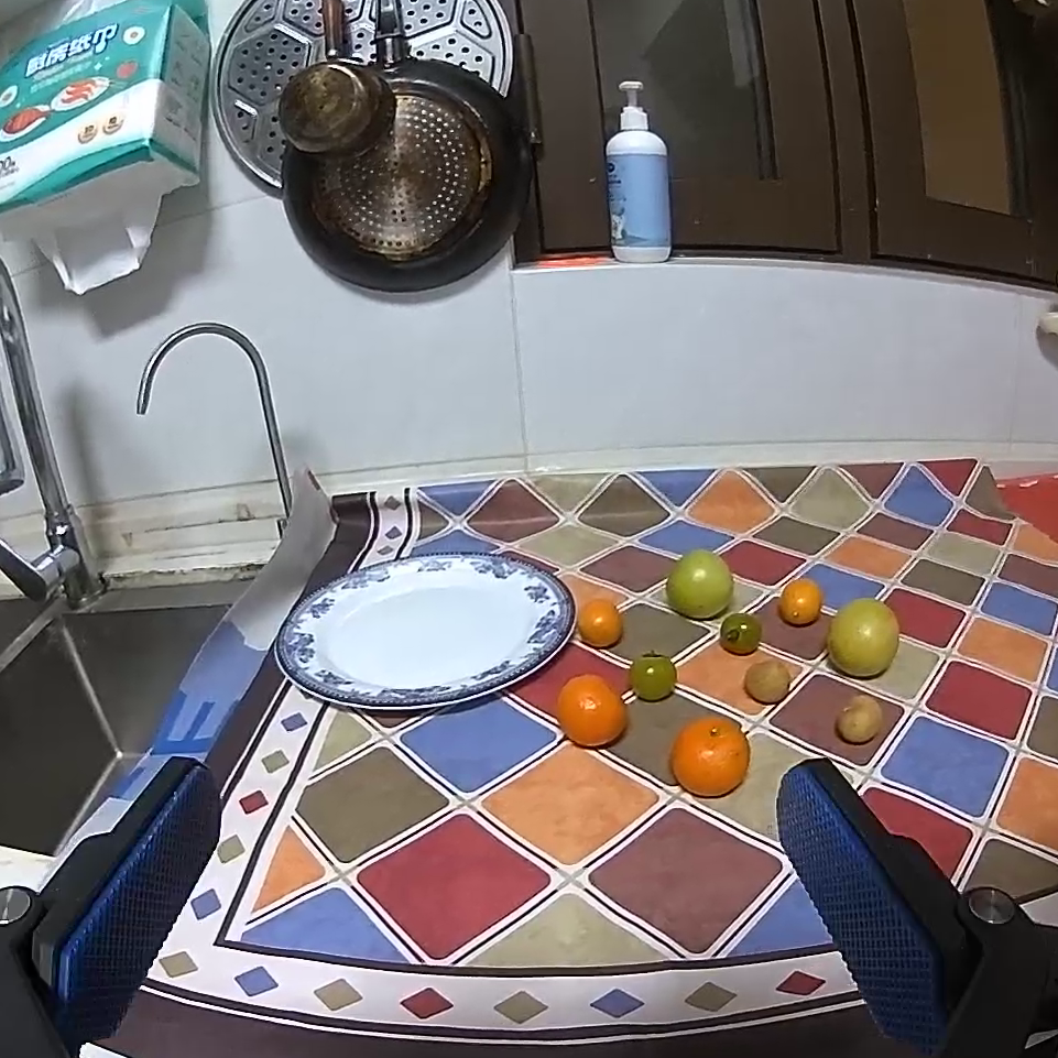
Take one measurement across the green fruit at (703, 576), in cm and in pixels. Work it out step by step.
True size ~ 5.0 cm
Edge pixels: (688, 617), (713, 553)
Apparent size = sqrt((713 - 688)**2 + (617 - 553)**2) = 69 px
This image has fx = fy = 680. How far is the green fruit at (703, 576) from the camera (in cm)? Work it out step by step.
Distance from the camera = focal length * true size / apparent size = 680 * 5.0 / 69 = 49.3 cm
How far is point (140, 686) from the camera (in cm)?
50.4
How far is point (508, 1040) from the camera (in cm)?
21.5
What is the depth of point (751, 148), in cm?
59.8
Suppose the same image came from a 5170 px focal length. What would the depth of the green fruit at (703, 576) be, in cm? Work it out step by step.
Distance from the camera = focal length * true size / apparent size = 5170 * 5.0 / 69 = 374.6 cm
